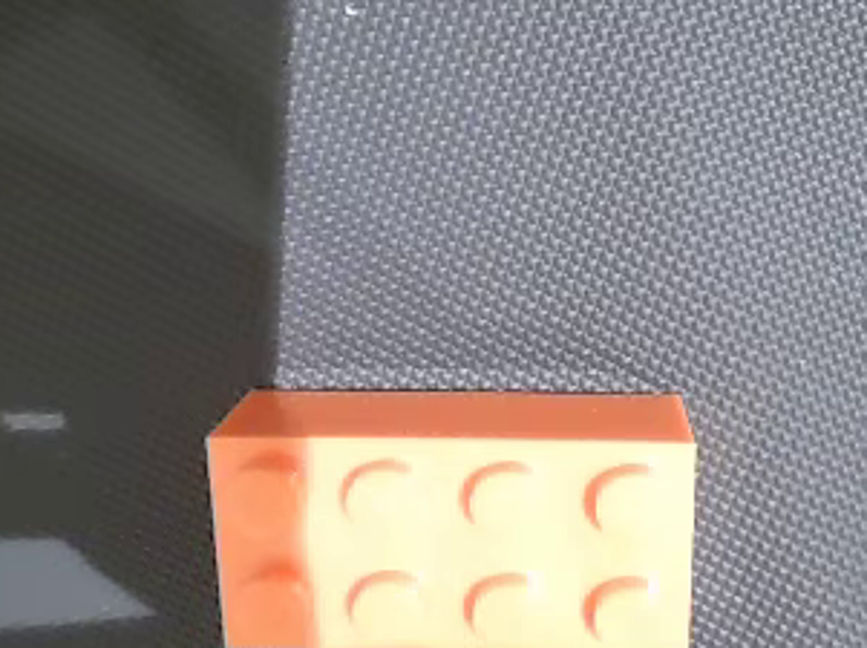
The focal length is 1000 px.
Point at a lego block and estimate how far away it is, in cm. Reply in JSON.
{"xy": [462, 525], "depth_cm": 7.5}
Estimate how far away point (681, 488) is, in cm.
7.2
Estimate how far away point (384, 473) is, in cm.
7.4
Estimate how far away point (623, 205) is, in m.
0.08
